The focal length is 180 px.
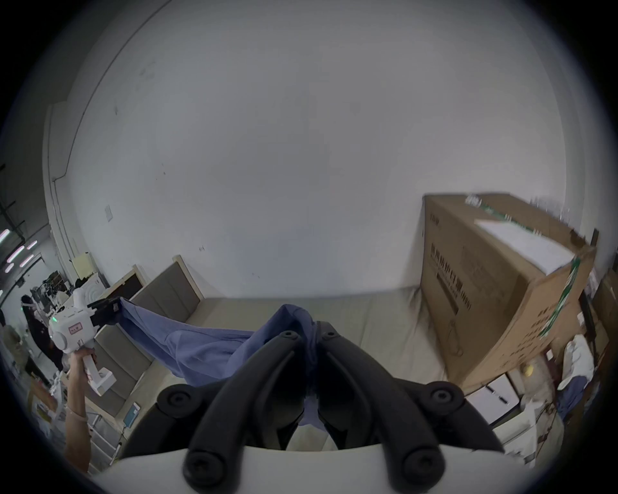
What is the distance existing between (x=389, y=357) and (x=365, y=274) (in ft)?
1.562

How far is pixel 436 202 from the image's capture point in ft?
1.841

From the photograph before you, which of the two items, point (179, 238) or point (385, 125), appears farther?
point (179, 238)

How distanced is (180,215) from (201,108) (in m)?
0.705

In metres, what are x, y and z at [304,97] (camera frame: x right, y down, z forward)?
(-0.019, -0.658, 0.628)

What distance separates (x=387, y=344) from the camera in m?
0.646

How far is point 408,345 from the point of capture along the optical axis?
60.7 cm

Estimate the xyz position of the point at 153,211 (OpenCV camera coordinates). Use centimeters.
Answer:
(-121.5, -28.5, 108.2)

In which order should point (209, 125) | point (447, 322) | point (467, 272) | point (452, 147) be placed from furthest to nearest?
point (209, 125) → point (452, 147) → point (447, 322) → point (467, 272)

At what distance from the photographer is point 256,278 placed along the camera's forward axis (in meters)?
1.144

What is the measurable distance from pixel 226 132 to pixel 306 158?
0.449m

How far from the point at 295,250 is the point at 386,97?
34.66 inches

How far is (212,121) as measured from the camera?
2.402 feet

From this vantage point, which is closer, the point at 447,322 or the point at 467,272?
the point at 467,272

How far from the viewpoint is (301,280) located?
42.54 inches

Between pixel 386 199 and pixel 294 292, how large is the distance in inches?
29.65

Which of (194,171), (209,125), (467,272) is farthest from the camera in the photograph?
(194,171)

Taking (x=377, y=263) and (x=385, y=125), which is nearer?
(x=385, y=125)

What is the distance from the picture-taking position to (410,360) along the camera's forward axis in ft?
1.788

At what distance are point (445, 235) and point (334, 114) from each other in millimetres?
649

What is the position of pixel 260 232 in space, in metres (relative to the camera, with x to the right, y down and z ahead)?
(-0.264, -0.081, 0.984)

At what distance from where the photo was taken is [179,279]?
42.78 inches

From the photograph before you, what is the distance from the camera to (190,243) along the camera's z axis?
113.9 centimetres
